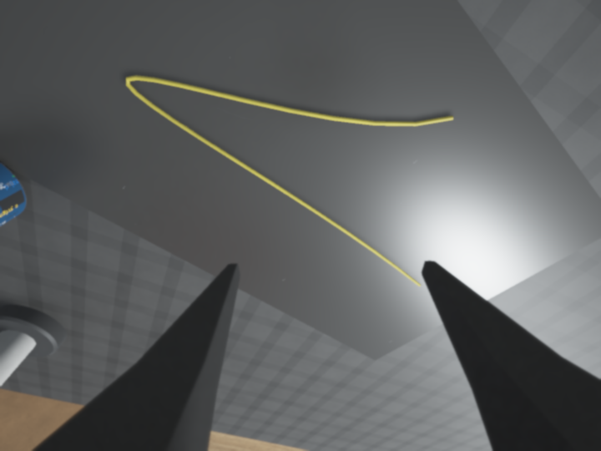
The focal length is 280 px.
<question>Measure the gap from the fingertips to pixel [37, 87].
Options: 62.5 centimeters | 26.5 centimeters | 40.7 centimeters | 17.2 centimeters</question>
<answer>26.5 centimeters</answer>
<question>Measure the gap from the fingertips to pixel [87, 244].
Options: 61.5 centimeters | 43.7 centimeters | 31.1 centimeters</question>
<answer>31.1 centimeters</answer>
<question>Measure the gap from the fingertips to pixel [564, 245].
Options: 48.8 centimeters | 31.7 centimeters</question>
<answer>31.7 centimeters</answer>
